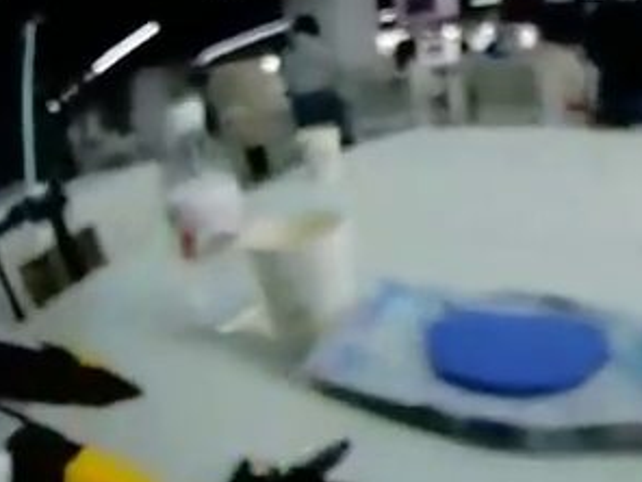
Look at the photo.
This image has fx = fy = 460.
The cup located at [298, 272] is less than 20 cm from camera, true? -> No
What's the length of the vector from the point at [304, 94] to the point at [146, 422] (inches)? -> 138.7
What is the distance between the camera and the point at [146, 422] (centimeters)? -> 27.2
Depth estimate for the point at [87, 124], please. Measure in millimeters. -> 4479
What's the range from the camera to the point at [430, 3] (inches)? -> 122.6
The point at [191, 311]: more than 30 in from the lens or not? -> No
